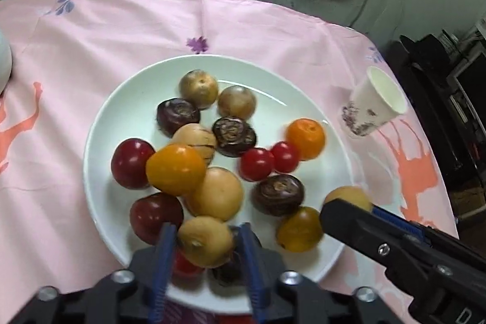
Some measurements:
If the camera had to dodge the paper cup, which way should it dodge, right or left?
left

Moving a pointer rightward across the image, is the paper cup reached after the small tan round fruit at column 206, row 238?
yes

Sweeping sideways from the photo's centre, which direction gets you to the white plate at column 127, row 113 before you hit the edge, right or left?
left

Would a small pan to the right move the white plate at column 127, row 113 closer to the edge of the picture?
yes

